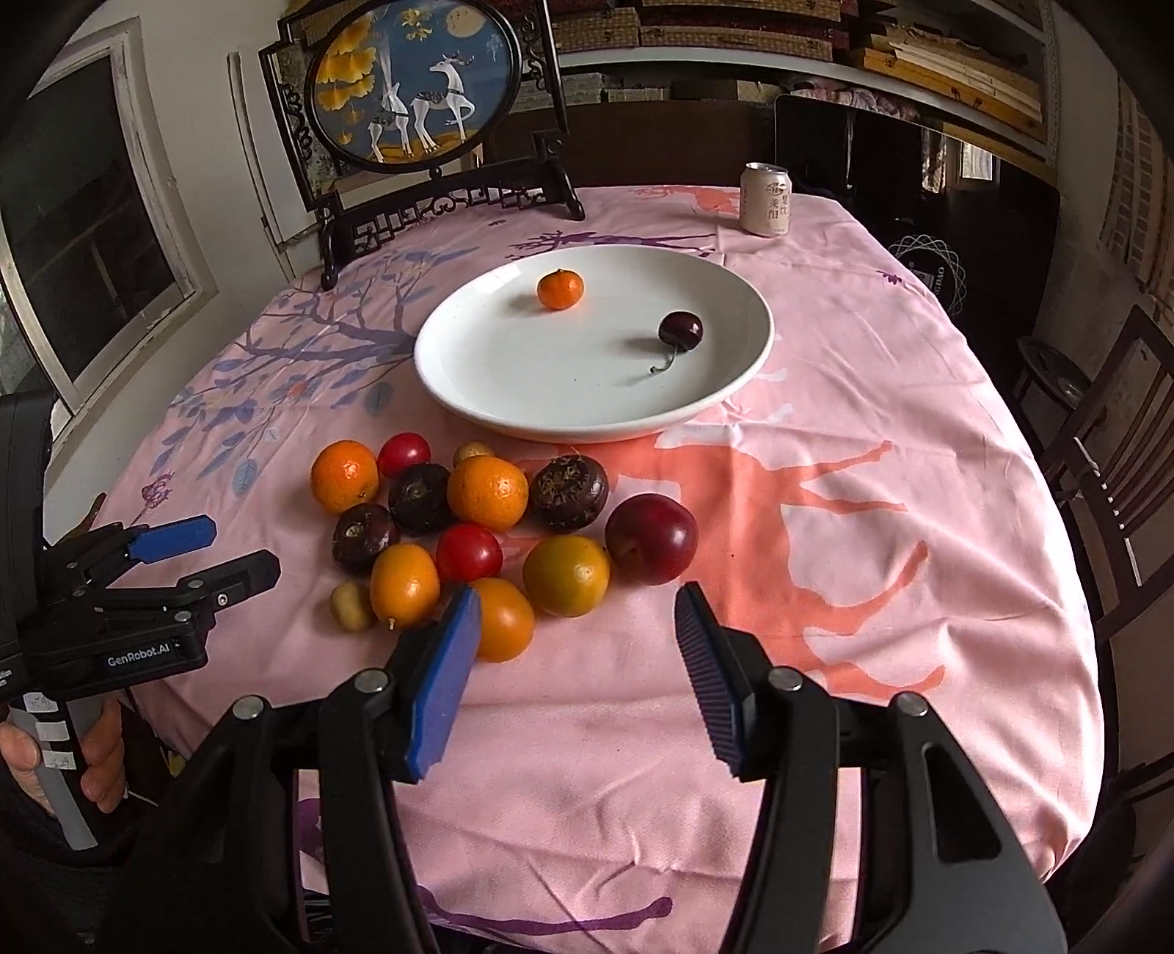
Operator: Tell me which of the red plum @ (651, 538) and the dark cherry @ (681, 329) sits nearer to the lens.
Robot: the red plum
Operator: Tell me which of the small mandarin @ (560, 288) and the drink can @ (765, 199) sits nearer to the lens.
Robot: the small mandarin
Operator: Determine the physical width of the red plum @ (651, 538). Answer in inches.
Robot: 1.6 in
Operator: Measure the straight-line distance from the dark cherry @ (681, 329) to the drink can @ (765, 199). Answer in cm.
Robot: 30.8 cm
